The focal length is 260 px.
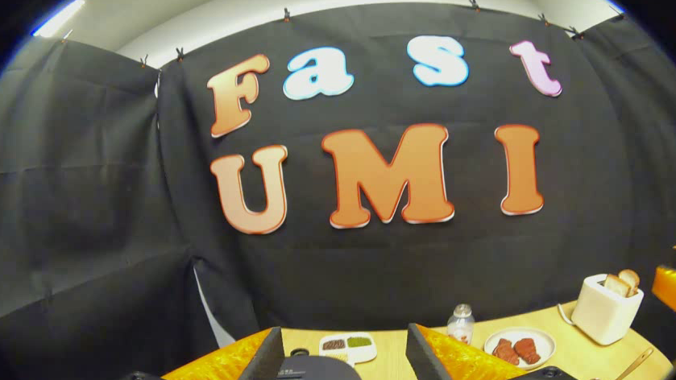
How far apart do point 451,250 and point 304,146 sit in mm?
572

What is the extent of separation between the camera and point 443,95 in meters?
0.675

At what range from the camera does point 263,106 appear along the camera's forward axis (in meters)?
0.825

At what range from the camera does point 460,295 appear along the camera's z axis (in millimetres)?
656

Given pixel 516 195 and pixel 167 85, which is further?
pixel 167 85

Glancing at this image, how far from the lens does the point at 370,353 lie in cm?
55.5

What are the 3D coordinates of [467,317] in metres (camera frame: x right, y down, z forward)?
(0.281, 0.302, 0.437)

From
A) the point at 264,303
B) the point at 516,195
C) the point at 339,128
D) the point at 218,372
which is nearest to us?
the point at 218,372

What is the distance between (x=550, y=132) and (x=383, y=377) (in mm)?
883

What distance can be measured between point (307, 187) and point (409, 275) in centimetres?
44.5

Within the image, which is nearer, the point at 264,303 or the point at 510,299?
the point at 510,299

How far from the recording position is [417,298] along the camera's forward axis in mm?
717

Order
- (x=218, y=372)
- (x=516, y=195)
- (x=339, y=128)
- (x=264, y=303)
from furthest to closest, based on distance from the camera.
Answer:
1. (x=264, y=303)
2. (x=339, y=128)
3. (x=516, y=195)
4. (x=218, y=372)

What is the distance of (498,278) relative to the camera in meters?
0.612

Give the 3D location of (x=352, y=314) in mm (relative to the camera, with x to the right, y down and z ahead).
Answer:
(51, 484, 790)

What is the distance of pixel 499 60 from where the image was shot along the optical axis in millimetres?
605

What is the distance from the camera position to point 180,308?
81.1 centimetres

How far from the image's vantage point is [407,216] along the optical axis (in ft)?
2.359

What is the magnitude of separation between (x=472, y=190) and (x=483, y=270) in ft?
0.873

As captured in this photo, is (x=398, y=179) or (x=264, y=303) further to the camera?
(x=264, y=303)

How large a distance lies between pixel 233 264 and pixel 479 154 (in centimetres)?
101.0

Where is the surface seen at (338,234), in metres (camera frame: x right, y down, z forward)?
(0.000, 0.157, 0.784)

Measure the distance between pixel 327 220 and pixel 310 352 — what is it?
0.465 metres
